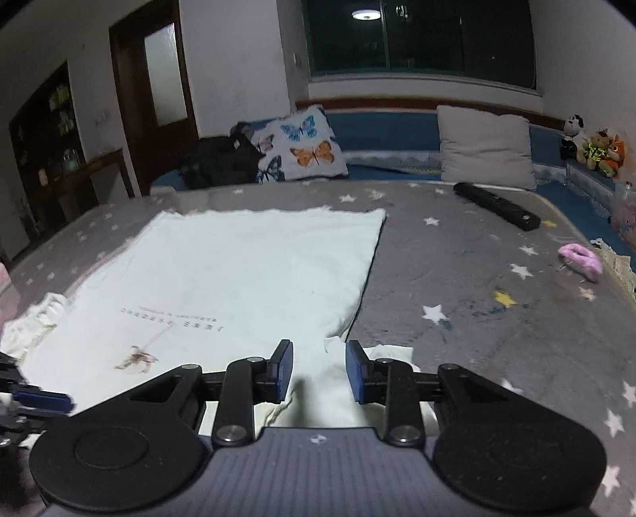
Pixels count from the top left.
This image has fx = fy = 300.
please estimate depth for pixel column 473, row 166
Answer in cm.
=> About 142.6 centimeters.
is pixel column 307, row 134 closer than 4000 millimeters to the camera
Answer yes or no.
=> Yes.
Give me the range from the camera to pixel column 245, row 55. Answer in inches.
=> That's 63.9 inches.
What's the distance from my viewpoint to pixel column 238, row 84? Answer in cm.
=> Looks like 177.0 centimeters.
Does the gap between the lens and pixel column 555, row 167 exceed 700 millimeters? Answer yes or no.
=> Yes.
